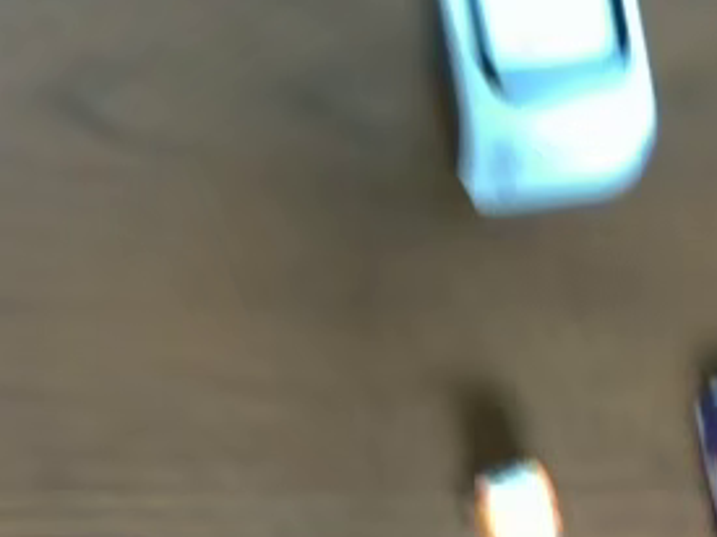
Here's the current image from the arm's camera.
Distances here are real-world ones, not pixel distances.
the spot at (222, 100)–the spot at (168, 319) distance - 0.115 m
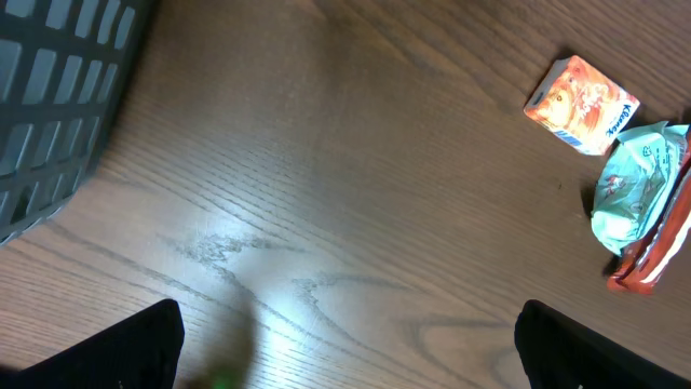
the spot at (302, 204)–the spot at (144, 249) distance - 0.143 m
